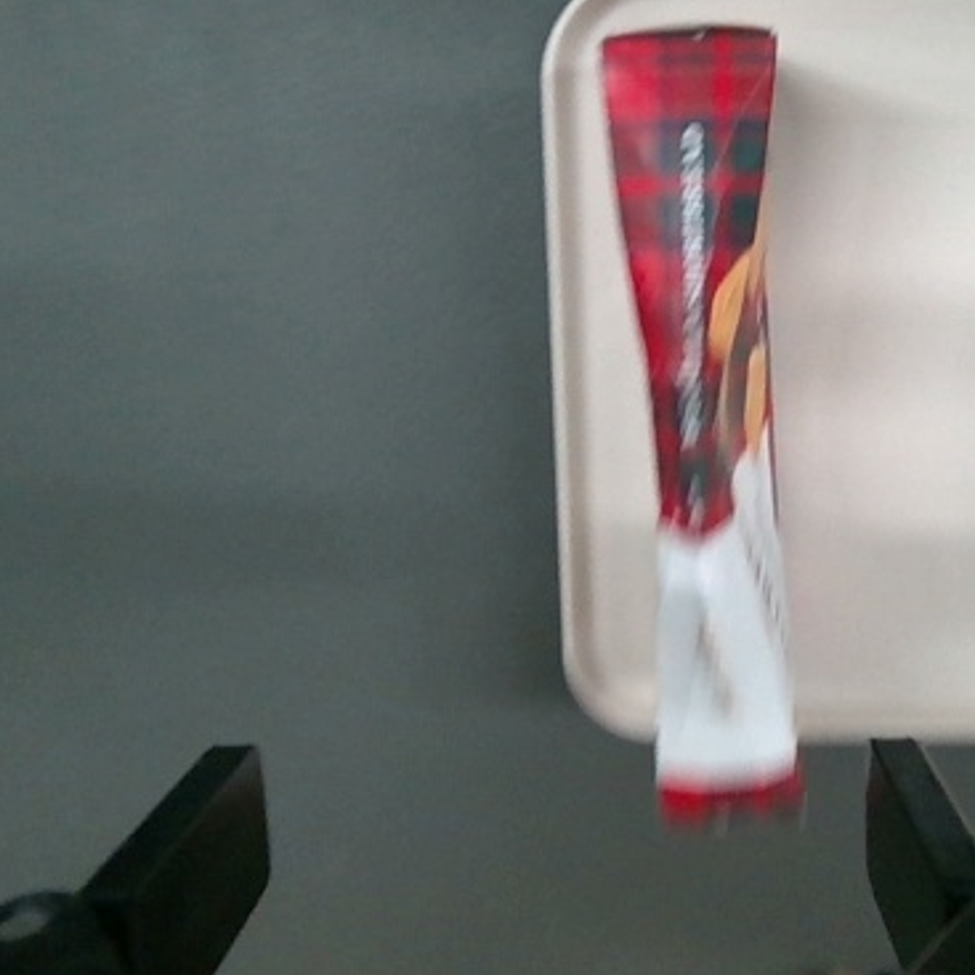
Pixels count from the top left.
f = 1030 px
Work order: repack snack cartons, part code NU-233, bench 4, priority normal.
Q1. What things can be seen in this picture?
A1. A red plaid and white package, a pale tray, a dark grey surface, and two black gripper fingers.

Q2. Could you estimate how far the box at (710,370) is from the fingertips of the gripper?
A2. 0.102 m.

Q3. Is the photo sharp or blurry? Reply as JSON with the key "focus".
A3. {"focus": "blurry"}

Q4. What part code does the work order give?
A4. NU-233

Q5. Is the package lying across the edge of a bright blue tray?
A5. No, the tray is cream-beige.

